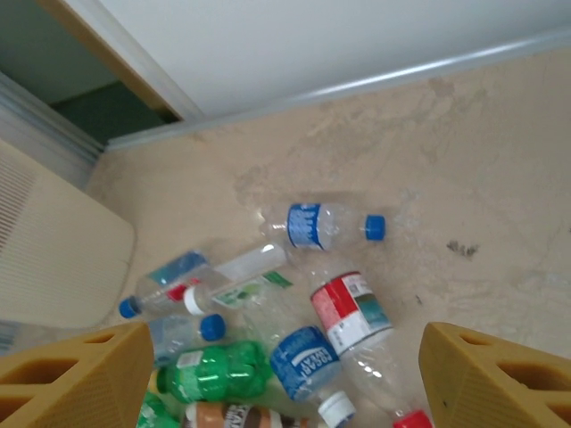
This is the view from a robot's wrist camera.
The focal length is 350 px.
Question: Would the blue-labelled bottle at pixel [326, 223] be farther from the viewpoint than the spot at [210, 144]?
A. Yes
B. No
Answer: B. No

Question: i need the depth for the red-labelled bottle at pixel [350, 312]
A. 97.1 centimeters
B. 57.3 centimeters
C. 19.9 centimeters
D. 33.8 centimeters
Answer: D. 33.8 centimeters

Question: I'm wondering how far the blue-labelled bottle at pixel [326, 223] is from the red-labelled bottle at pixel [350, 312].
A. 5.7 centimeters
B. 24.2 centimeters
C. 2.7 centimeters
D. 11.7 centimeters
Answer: D. 11.7 centimeters

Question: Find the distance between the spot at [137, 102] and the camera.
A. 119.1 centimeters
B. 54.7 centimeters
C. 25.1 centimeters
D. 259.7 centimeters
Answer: D. 259.7 centimeters

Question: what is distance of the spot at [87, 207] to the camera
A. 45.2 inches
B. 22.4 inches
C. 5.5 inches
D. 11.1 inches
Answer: B. 22.4 inches

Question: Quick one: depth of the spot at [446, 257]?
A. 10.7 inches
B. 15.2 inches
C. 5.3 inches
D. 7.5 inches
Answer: B. 15.2 inches

